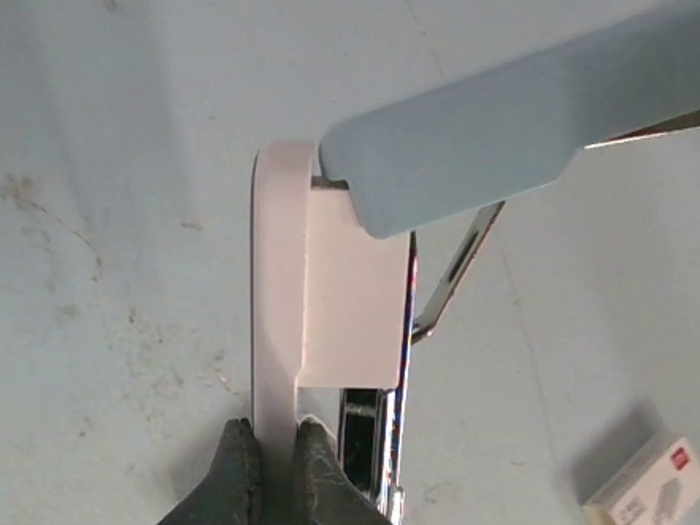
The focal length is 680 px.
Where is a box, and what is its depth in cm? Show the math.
Position in the image: (654, 489)
Edges: (620, 468), (674, 524)
Size in pixels = √((674 − 620)² + (524 − 468)²) = 78 px
Real size ≈ 3.3 cm
Distance from the camera = focal length × real size ÷ size in pixels = 680 × 3.3 ÷ 78 = 28.8 cm
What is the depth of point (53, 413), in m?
0.219
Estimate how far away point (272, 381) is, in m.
0.126
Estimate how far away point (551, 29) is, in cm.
29.1
